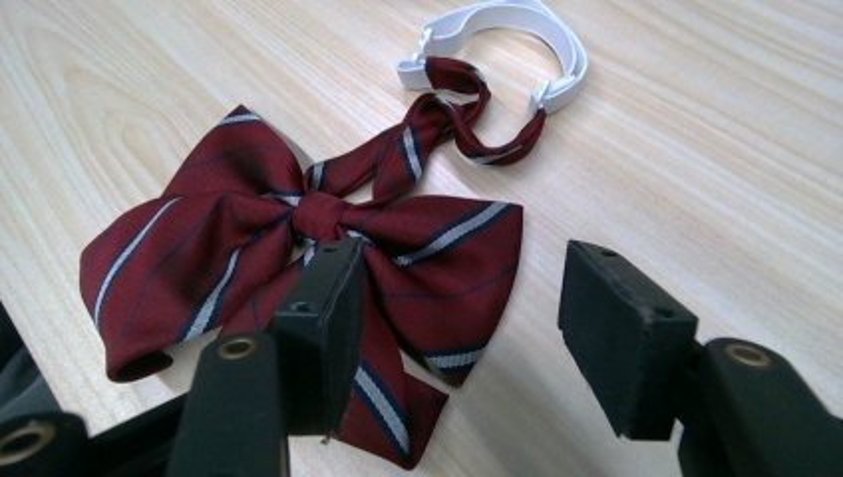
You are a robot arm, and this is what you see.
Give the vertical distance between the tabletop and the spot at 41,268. It's 0.0 cm up.
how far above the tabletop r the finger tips The drop is 2.9 cm.
